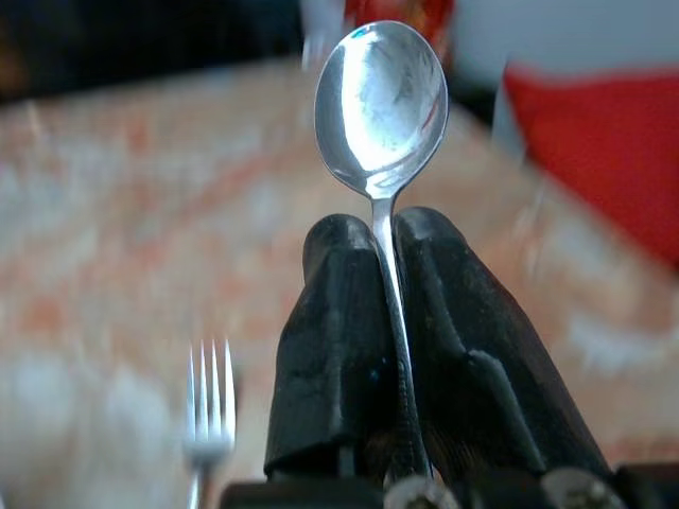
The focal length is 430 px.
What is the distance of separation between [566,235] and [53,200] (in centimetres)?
44.0

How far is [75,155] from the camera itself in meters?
0.498

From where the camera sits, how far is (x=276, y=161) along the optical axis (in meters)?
0.412

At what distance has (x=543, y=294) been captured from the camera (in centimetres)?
23.4

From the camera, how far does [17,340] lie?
10.01 inches

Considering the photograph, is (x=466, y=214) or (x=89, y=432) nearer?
(x=89, y=432)

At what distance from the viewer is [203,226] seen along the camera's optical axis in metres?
0.334

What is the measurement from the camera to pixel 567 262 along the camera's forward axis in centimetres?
25.3

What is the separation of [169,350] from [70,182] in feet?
0.983

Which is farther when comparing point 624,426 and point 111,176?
point 111,176

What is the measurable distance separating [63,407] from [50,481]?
3.8 cm

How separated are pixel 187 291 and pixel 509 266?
200mm

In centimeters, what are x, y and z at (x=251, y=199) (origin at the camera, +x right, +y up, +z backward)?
(-7.2, 4.3, -35.9)

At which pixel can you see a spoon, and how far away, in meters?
(380, 100), 0.115 meters

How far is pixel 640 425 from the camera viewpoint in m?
0.172

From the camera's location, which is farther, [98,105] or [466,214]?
[98,105]

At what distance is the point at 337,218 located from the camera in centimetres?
10.2

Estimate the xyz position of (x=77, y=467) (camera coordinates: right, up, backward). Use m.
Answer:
(-0.112, -0.094, -0.185)
